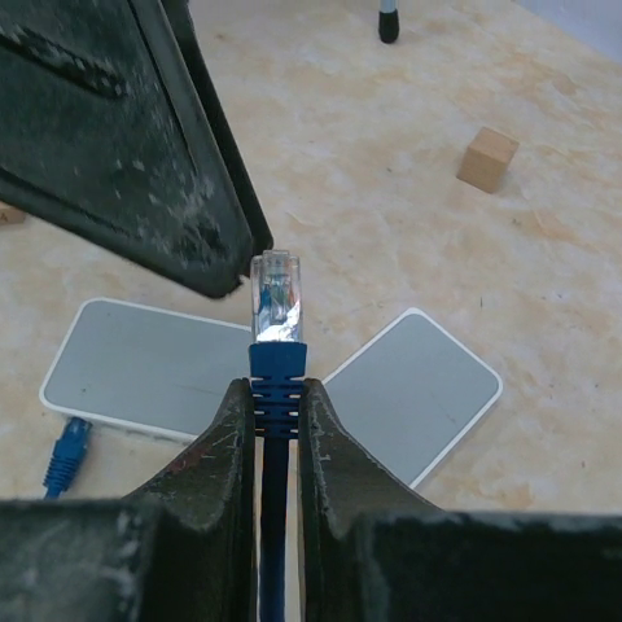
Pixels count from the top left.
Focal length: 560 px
The wooden block at (x=490, y=152) has a width of 3.1cm.
The photo places the blue plug at a depth of 26.9cm.
